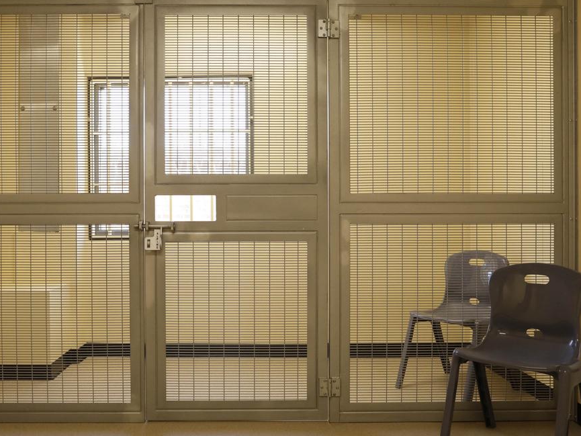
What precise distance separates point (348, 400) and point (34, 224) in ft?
6.18

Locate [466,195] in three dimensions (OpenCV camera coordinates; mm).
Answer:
(924, -117, 3000)

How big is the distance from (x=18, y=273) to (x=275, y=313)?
1354 millimetres

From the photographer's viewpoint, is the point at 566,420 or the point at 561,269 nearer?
the point at 566,420

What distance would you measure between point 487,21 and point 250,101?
4.32ft

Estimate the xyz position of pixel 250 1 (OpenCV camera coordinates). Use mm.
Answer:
(-207, -1133, 2972)

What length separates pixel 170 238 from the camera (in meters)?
3.00

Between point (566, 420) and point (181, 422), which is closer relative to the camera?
point (566, 420)

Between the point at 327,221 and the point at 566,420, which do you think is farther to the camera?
the point at 327,221

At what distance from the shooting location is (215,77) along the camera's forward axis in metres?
2.96

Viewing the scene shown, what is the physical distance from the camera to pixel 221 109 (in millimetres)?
2966

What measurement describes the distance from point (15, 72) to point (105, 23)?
1.75ft

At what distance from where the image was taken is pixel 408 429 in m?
2.90

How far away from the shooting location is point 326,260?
3.01 meters

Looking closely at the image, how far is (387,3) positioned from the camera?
2.99 meters

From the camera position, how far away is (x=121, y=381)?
3.01 m

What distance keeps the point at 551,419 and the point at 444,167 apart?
4.75ft

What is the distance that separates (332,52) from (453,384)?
5.70 feet

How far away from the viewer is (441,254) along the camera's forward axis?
301 cm

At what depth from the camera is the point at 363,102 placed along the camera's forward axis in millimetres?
2989

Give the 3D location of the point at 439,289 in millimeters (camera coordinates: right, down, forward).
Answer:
(784, 374, 3009)
